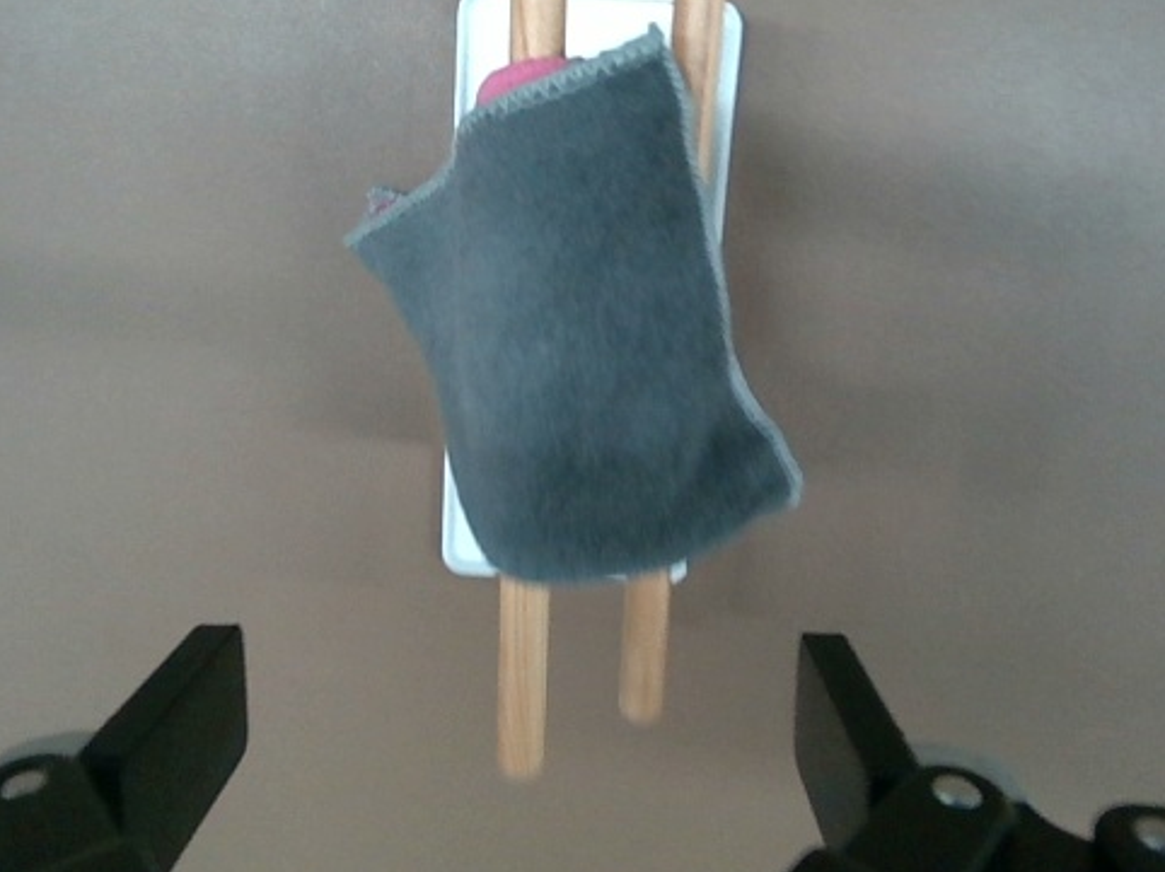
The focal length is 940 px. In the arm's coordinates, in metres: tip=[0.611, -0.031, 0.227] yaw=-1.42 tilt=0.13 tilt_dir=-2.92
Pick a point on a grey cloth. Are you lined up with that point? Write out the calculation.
Grey cloth: at (552, 266)
Where the gripper would land: (542, 479)
Error right in the picture: about 0.004 m
Error up in the picture: about 0.060 m
Picture right, in the arm's axes = (cos(yaw), sin(yaw)) = (cos(-1.42), sin(-1.42)) = (0.150, -0.989)
Picture up, in the arm's axes = (-sin(yaw), cos(yaw)) = (0.989, 0.150)
Move = error right * picture right + error up * picture up = 0.004 * (0.150, -0.989) + 0.060 * (0.989, 0.150) = (0.060, 0.005) m
New position = tip + move = (0.611, -0.031) + (0.060, 0.005) = (0.671, -0.026) m
Length of the move = sqrt(0.060^2 + 0.005^2) = 0.060 m
Lined up (within 0.02 m)? 0.060 >= 0.02, so no
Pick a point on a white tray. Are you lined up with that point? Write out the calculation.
White tray: at (605, 20)
Where the gripper would land: (542, 479)
Error right in the picture: about 0.022 m
Error up in the picture: about 0.134 m
Picture right, in the arm's axes = (cos(yaw), sin(yaw)) = (cos(-1.42), sin(-1.42)) = (0.150, -0.989)
Picture up, in the arm's axes = (-sin(yaw), cos(yaw)) = (0.989, 0.150)
Move = error right * picture right + error up * picture up = 0.022 * (0.150, -0.989) + 0.134 * (0.989, 0.150) = (0.136, -0.002) m
New position = tip + move = (0.611, -0.031) + (0.136, -0.002) = (0.747, -0.033) m
Length of the move = sqrt(0.136^2 + (-0.002)^2) = 0.136 m
Lined up (within 0.02 m)? 0.136 >= 0.02, so no
